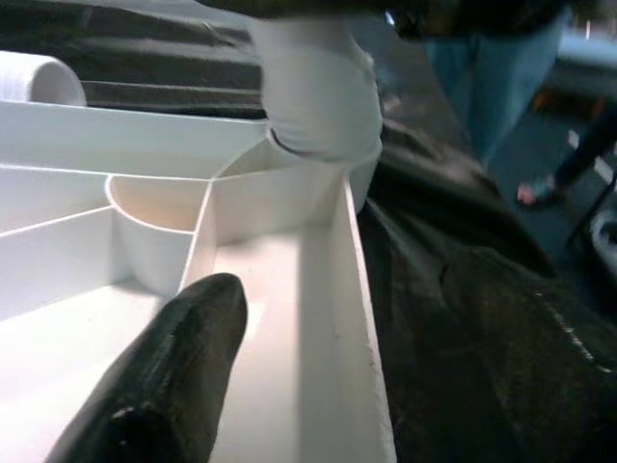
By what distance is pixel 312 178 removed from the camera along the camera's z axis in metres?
0.20

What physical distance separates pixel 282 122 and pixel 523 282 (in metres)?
0.14

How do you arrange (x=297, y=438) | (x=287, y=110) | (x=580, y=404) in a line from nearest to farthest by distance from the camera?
(x=580, y=404) → (x=297, y=438) → (x=287, y=110)

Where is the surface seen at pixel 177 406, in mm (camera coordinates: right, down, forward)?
(-21, 27, 62)

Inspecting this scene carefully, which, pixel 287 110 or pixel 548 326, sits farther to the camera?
pixel 287 110

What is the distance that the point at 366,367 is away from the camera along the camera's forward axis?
0.379 feet

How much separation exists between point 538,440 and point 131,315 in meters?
0.15

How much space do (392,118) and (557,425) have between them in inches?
9.44

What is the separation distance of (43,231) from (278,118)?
112 mm

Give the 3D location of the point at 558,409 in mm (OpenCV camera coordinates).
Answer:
(41, 29, 65)

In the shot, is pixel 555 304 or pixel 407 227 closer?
pixel 555 304

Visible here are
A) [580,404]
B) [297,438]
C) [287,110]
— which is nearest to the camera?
[580,404]

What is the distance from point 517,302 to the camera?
0.254 feet

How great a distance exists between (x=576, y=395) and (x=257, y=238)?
0.16 m

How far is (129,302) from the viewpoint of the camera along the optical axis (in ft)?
0.57

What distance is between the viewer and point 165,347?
0.07 meters

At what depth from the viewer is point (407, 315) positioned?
0.17 metres

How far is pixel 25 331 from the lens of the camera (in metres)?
0.16

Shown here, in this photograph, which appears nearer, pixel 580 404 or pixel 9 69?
pixel 580 404

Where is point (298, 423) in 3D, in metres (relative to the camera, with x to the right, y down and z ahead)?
(-0.005, 0.068, 0.141)

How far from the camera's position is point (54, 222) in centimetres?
15.6

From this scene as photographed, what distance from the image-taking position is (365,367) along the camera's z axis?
0.12 metres

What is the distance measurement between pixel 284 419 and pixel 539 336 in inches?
3.98
